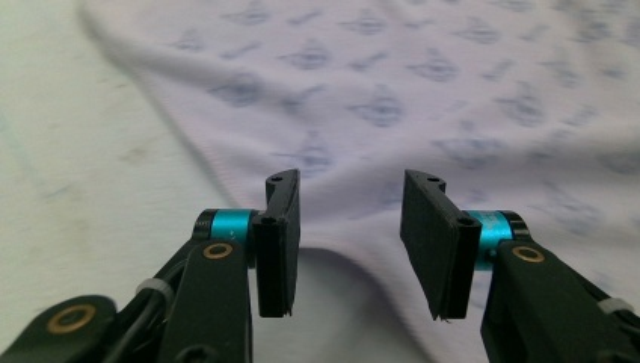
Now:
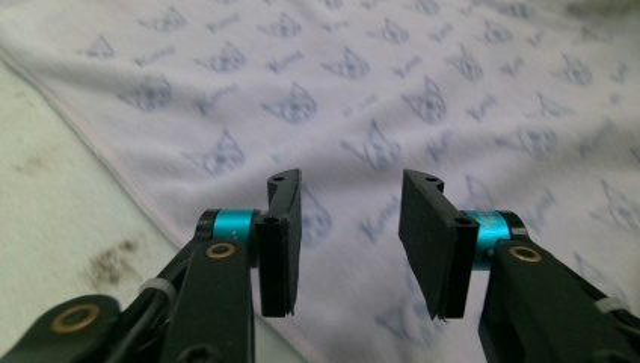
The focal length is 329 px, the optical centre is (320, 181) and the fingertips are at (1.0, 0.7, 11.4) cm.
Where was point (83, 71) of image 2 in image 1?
[176, 64]
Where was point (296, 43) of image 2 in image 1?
[379, 41]
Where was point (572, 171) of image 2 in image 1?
out of view
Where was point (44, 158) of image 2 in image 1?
[144, 148]
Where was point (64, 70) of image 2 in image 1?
[159, 63]
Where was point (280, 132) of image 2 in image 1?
[368, 133]
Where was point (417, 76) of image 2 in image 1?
[509, 80]
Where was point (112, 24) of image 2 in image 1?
[199, 18]
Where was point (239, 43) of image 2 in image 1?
[322, 39]
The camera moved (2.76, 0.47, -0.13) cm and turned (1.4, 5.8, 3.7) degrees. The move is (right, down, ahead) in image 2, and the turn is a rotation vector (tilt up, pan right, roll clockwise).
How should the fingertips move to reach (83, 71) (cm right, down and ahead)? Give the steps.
Same point in image 1: (176, 64)
Lens distortion: small
Corrected for the turn = (176, 64) rotated by (-1.4, -5.8, -3.7) degrees = (128, 78)
Parallax in x = 128 - 83 = 45 px
Pixels from centre = 128 - 320 = -192 px
Depth = (focal length × move right - pixels from centre × move ahead) / parallax = (329 × 2.76 - (-192) × (-0.13)) / 45 = (908.04 - 24.96) / 45 = 883.08 / 45 = 19.6 cm
Right of the camera ≈ -14.3 cm
Down from the camera ≈ -6.7 cm
Offset = (right, down, depth) - fingertips = (-14.3, -6.7, 19.6) - (1.0, 0.7, 11.4) = (-15.3, -7.4, 8.2) cm
Between the fingers? no
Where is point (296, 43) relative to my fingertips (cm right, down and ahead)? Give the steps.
Same point in image 1: (379, 41)
Lens distortion: small
Corrected for the turn = (379, 41) rotated by (-1.4, -5.8, -3.7) degrees = (336, 50)
Parallax in x = 336 - 296 = 40 px
Pixels from centre = 336 - 320 = 16 px
Depth = (focal length × move right - pixels from centre × move ahead) / parallax = (329 × 2.76 - 16 × (-0.13)) / 40 = (908.04 - (-2.08)) / 40 = 910.12 / 40 = 22.8 cm
Right of the camera = (x - centre x) × depth / focal length = (296 - 320) × 22.8 / 329 = -1.7 cm
Down from the camera = (y - centre y) × depth / focal length = (43 - 181) × 22.8 / 329 = -9.6 cm
Offset = (right, down, depth) - fingertips = (-1.7, -9.6, 22.8) - (1.0, 0.7, 11.4) = (-2.7, -10.3, 11.4) cm
Between the fingers? no
